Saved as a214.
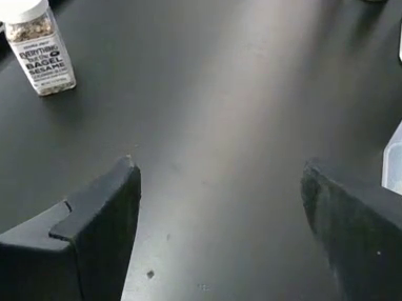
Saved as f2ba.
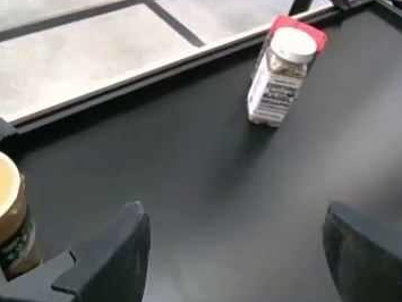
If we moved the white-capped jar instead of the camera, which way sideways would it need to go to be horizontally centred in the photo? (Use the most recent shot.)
Left
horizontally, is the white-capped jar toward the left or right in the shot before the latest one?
Left
